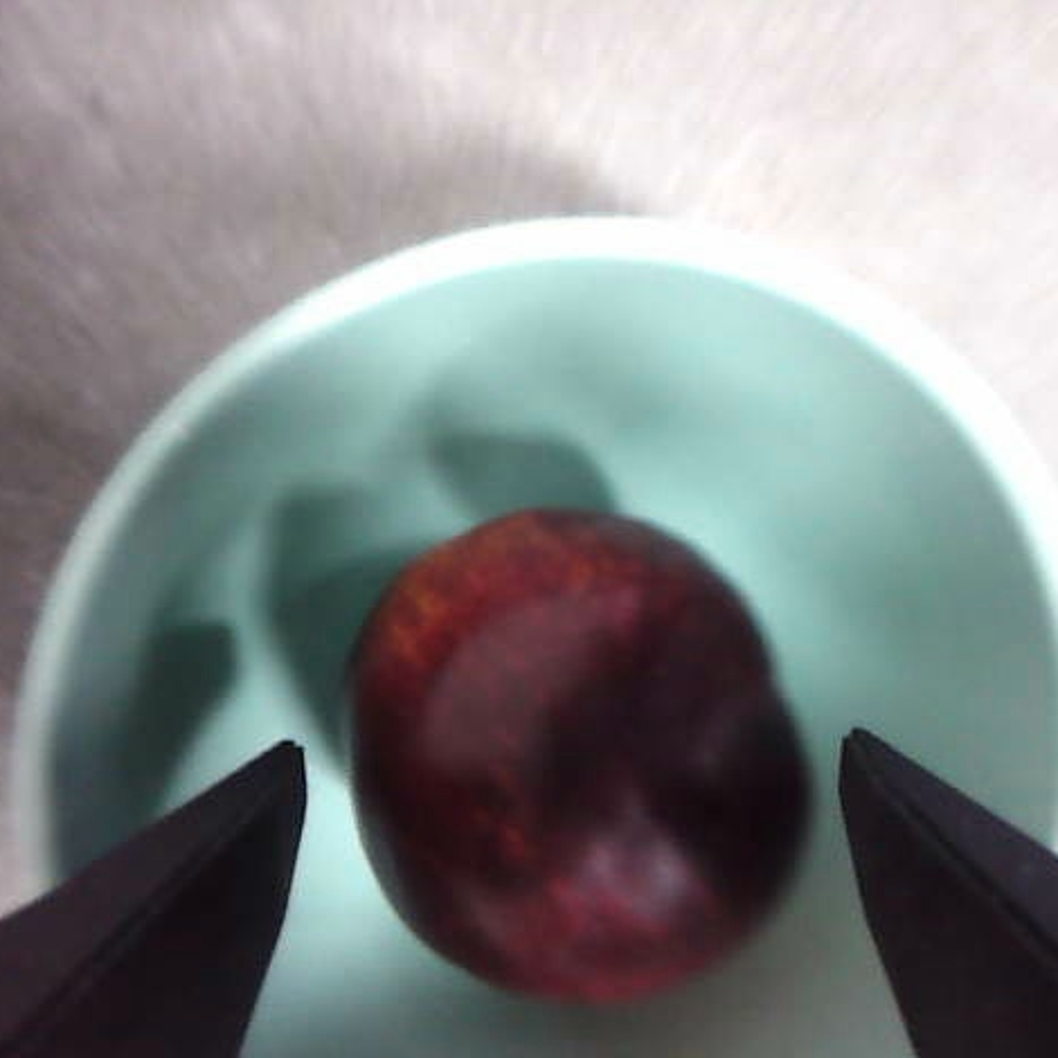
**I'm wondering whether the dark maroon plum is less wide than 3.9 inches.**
Yes

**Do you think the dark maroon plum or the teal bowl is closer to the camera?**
The dark maroon plum

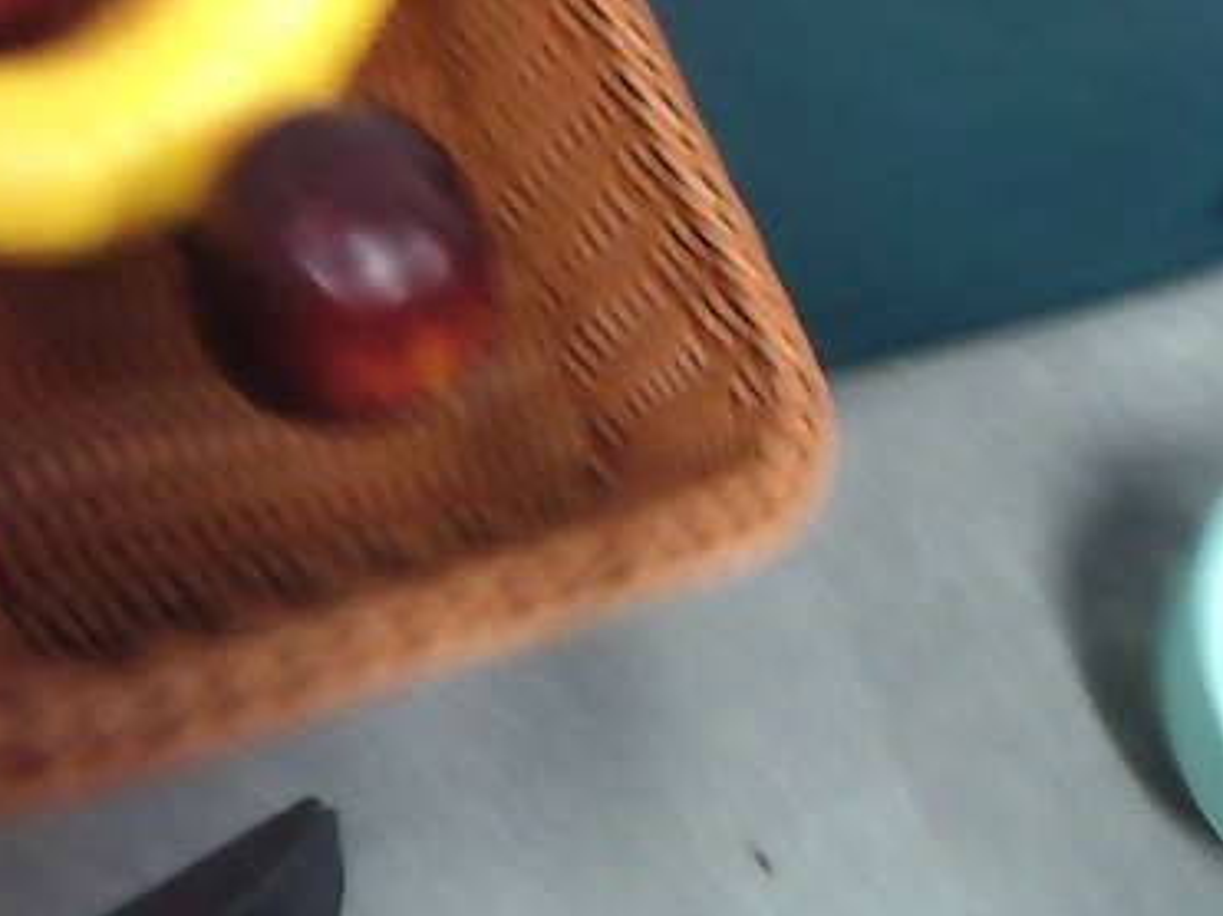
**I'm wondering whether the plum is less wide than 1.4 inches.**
No

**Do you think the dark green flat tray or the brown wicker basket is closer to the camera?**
The brown wicker basket

